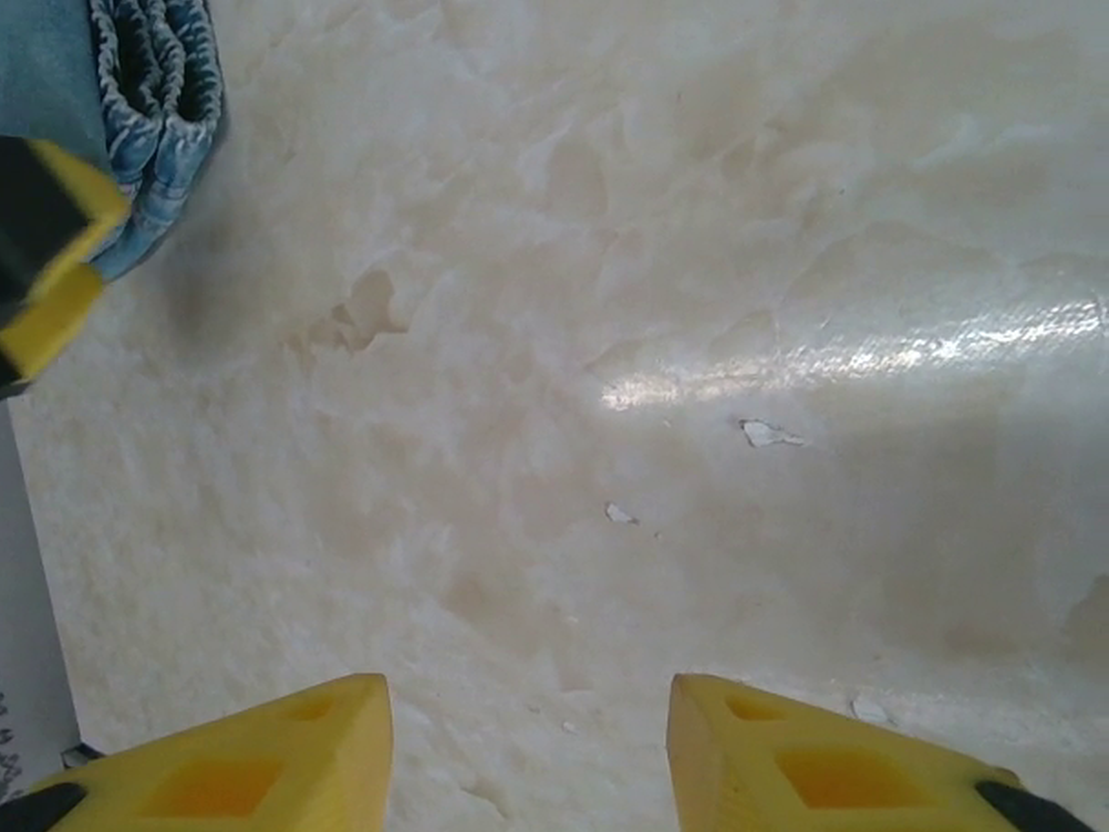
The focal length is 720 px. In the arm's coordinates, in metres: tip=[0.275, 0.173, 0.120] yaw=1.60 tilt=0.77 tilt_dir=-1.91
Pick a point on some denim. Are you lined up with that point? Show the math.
Denim: at (110, 75)
Going straight down, the gripper lands at: (827, 518)
Gap right in the picture ~ -0.279 m
Gap up in the picture ~ 0.142 m
Picture right, in the arm's axes = (cos(yaw), sin(yaw)) = (cos(1.60), sin(1.60)) = (-0.029, 1.000)
Picture up, in the arm's axes = (-sin(yaw), cos(yaw)) = (-1.000, -0.029)
Move = gap right * picture right + gap up * picture up = -0.279 * (-0.029, 1.000) + 0.142 * (-1.000, -0.029) = (-0.134, -0.283) m
Goal = tip + move = (0.275, 0.173) + (-0.134, -0.283) = (0.141, -0.110) m
Length of the move = sqrt((-0.134)**2 + (-0.283)**2) = 0.313 m
Lined up (within 0.02 m)? 0.313 >= 0.02, so no
